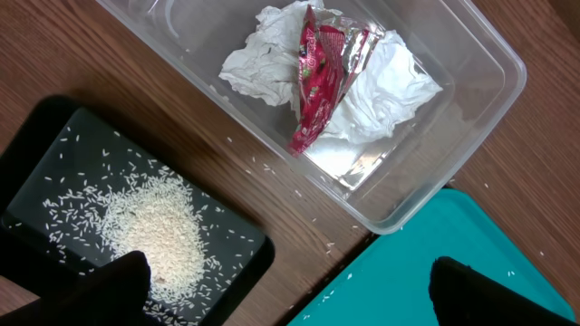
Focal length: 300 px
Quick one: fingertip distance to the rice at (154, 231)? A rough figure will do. 284 millimetres
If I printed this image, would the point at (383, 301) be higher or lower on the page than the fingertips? lower
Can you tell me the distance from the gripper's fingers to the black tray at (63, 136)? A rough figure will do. 324 millimetres
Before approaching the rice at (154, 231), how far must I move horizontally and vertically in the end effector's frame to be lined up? left by 154 millimetres and down by 142 millimetres
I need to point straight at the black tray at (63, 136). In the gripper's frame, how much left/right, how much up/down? left by 238 millimetres and down by 37 millimetres
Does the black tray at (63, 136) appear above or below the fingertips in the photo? above
